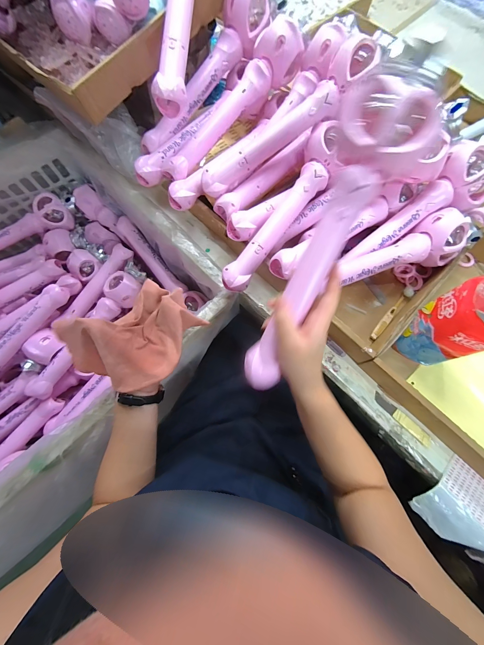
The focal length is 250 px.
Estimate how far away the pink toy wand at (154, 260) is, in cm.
62.2
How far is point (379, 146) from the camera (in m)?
0.256
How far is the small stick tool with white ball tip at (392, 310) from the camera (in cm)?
47.6
